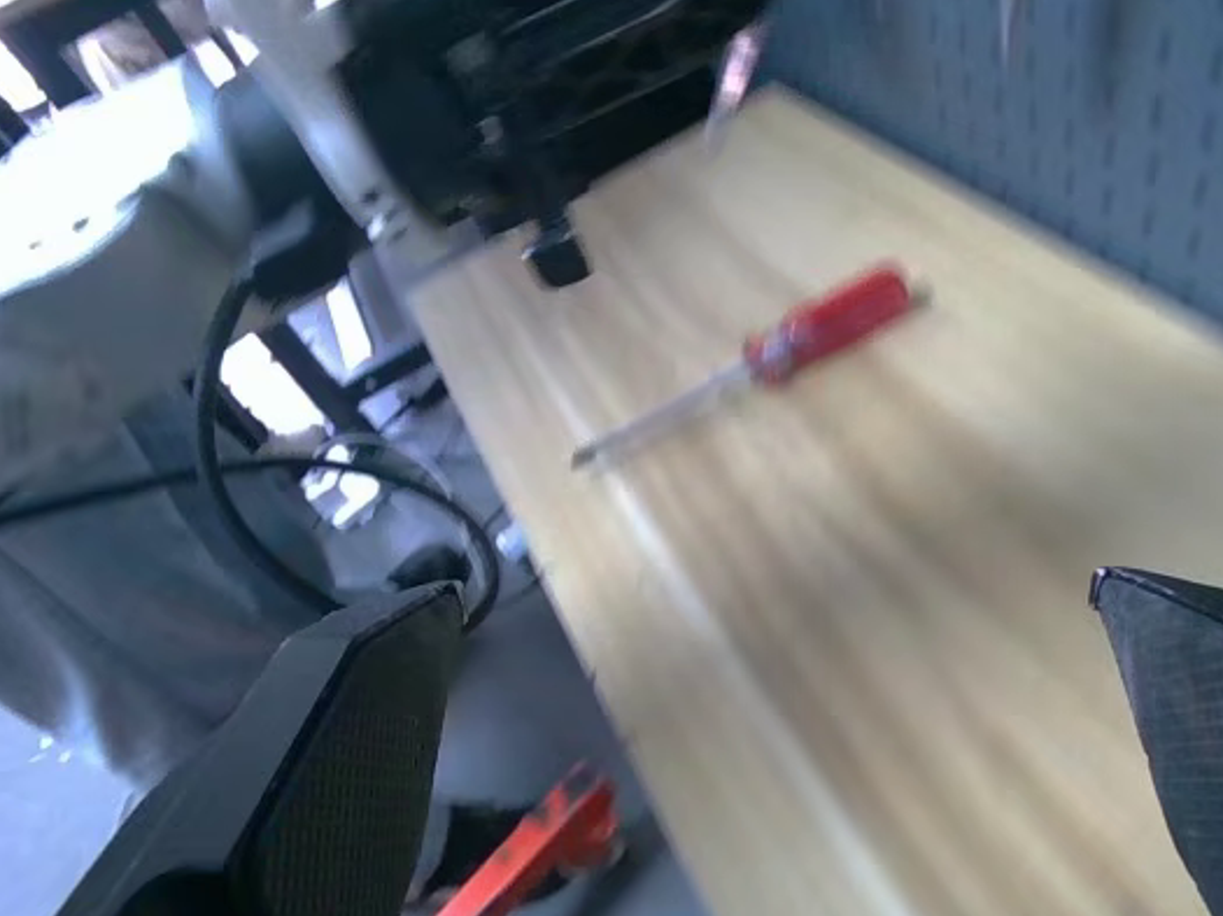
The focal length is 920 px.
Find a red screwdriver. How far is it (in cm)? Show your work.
Pixel: (830, 325)
Edges: (574, 463), (906, 282)
Span in the image = sqrt((906 - 574)**2 + (463 - 282)**2) = 378 px
True span ~ 18.2 cm
Depth = focal length * true span / span in the image = 920 * 18.2 / 378 = 44.3 cm
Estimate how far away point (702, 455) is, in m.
0.426
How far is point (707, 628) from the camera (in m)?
0.363
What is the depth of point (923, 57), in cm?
52.1
